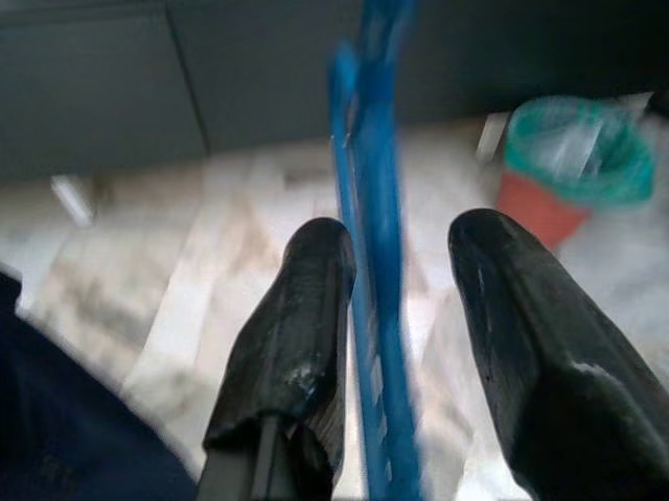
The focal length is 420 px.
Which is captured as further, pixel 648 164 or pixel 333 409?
pixel 648 164

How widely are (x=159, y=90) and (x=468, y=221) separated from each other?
84.8 cm

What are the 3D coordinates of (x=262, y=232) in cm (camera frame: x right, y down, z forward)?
(-18.5, -3.3, 107.7)

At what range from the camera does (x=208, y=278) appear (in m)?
0.994

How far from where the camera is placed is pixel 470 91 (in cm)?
89.3

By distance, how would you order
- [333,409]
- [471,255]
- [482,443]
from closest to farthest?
[333,409]
[471,255]
[482,443]

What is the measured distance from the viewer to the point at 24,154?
83.8 cm

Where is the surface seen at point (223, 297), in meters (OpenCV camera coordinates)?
(-0.256, 0.122, 0.962)

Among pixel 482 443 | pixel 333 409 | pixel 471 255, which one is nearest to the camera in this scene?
pixel 333 409

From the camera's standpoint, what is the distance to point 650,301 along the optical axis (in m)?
0.934

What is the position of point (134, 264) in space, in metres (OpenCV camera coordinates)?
(-0.490, 0.048, 1.021)

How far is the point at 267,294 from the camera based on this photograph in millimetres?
70

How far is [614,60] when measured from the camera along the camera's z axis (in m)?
0.906

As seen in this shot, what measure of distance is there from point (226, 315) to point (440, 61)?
69.5 cm

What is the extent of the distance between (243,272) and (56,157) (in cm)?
45.1

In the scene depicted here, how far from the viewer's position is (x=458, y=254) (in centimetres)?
9.1

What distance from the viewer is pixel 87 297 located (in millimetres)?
965

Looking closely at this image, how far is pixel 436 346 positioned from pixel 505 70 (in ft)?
1.943

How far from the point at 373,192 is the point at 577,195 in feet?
2.735

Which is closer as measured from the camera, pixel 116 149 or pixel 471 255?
pixel 471 255

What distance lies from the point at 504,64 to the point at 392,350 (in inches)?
35.58

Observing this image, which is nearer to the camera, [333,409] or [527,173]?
[333,409]

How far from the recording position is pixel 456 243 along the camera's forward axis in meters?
0.092
